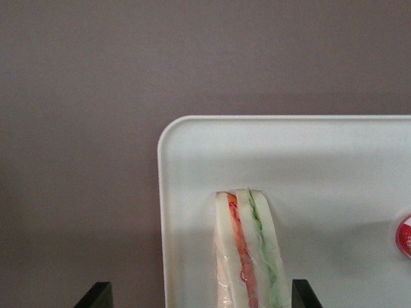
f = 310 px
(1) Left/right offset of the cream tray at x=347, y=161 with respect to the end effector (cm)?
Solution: 13 cm to the right
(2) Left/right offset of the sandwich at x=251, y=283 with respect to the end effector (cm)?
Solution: 3 cm to the right
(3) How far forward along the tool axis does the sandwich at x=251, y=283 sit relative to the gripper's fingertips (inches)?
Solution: about 3 in
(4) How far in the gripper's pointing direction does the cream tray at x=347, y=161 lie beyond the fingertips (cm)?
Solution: about 13 cm
